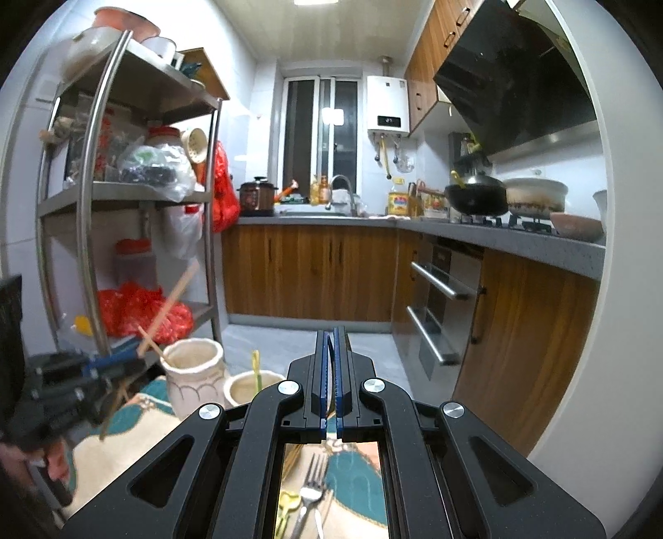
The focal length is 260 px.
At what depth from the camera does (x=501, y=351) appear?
1.413ft

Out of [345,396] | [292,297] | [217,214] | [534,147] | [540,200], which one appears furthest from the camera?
[292,297]

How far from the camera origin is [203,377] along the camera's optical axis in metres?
0.240

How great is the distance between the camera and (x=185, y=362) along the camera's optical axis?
28.2 cm

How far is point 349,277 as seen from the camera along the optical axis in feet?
5.456

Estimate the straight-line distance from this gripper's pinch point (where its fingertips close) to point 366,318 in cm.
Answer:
163.2

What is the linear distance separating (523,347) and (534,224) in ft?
1.565

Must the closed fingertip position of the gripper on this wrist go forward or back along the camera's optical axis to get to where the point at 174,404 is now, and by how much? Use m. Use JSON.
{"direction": "forward", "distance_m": 0.105}

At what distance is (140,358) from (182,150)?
68.3cm

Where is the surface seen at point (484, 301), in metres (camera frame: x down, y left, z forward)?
(0.065, -0.365, 0.533)

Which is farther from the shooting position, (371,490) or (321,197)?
(321,197)

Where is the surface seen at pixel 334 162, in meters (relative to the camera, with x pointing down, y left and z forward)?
(-1.008, -0.020, 2.161)

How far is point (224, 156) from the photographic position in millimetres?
1358

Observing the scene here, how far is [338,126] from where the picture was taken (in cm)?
208.8

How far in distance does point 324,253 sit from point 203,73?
124.7cm

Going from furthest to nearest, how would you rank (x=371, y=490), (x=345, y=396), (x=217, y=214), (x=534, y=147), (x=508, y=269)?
1. (x=217, y=214)
2. (x=534, y=147)
3. (x=508, y=269)
4. (x=371, y=490)
5. (x=345, y=396)

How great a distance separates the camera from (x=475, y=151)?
1246 mm

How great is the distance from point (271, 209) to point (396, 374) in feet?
4.532

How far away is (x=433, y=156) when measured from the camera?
1.733m

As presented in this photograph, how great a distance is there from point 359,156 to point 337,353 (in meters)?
2.250

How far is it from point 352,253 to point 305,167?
1074 millimetres

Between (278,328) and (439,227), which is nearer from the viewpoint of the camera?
(439,227)

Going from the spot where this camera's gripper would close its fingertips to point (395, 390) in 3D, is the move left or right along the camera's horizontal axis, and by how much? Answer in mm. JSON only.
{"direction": "right", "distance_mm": 19}

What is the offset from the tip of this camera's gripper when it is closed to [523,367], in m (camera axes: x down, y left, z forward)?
(0.134, -0.348, 0.217)

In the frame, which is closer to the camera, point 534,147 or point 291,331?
point 534,147

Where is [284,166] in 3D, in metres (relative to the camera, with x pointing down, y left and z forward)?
(-0.996, 0.443, 2.189)

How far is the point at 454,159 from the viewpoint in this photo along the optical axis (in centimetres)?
164.0
